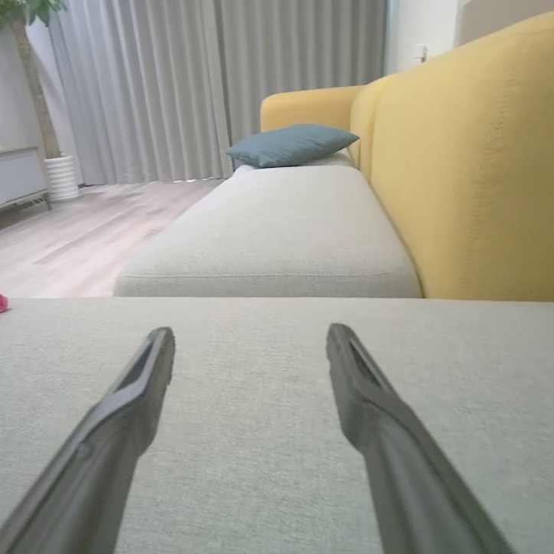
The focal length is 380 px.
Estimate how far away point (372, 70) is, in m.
3.144
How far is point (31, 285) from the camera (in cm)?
161.5
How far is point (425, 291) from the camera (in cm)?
64.7
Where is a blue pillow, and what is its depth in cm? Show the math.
Pixel: (294, 145)
Endpoints: (236, 159), (349, 132)
Span in the image = √((349 − 236)² + (159 − 132)²) = 116 px
True span ≈ 52.5 cm
Distance = focal length × true span / span in the image = 380 × 52.5 / 116 = 172.0 cm
